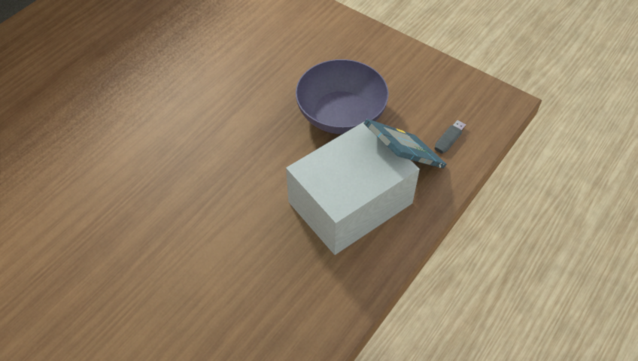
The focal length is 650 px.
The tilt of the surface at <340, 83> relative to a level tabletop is 43 degrees.
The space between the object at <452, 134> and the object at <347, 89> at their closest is 7.1cm.
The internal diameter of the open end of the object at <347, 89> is 10.6cm.
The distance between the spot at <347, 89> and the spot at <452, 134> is 14.2cm.
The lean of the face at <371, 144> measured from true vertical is 90 degrees.
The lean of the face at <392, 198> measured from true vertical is 0 degrees.
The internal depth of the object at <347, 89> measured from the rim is 3.3cm.
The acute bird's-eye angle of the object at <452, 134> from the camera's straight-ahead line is 38 degrees.
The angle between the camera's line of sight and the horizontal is 54 degrees.
